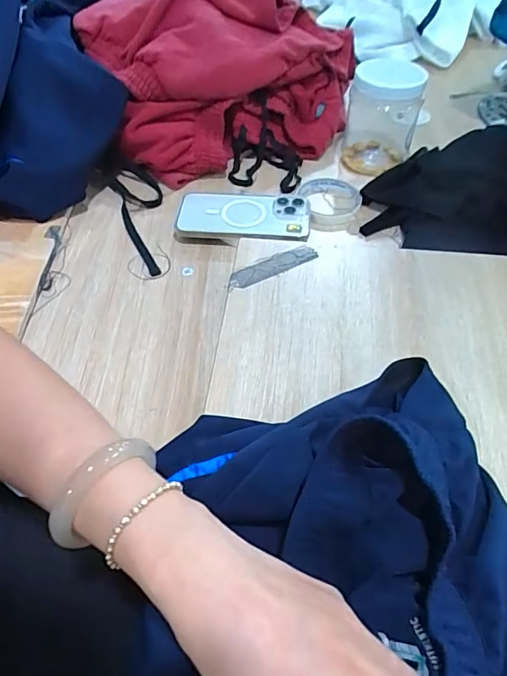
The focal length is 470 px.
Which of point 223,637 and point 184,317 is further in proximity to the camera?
point 184,317

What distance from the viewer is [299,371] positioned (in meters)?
0.407

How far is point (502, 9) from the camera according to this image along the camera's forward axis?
0.652 metres

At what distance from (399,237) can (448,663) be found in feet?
1.508

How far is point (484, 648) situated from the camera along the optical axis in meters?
0.265

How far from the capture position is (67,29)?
65.4cm

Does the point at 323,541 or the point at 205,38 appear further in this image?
the point at 205,38

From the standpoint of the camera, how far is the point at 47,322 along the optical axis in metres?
0.494

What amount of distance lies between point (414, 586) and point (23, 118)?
0.598 m

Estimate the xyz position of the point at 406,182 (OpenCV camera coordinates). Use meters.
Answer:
(0.203, -0.205, 0.618)

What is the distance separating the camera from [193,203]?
1.957 feet

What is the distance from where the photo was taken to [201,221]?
0.573m

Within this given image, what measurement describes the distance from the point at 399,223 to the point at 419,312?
0.630 feet

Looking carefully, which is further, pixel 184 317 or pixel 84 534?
pixel 184 317

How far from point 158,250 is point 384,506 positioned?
39.5 centimetres

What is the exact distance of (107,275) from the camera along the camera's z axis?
0.538 meters

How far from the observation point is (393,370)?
1.209 ft

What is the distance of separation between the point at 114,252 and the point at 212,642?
0.453 m

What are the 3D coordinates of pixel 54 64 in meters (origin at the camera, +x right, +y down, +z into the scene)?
(-0.245, -0.338, 0.578)

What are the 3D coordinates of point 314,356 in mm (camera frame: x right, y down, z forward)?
(54, 17, 416)

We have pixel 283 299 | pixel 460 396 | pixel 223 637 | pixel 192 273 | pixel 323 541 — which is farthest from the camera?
pixel 192 273

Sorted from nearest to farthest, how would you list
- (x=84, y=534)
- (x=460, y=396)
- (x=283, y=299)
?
(x=84, y=534)
(x=460, y=396)
(x=283, y=299)

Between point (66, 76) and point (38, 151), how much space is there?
0.121 meters
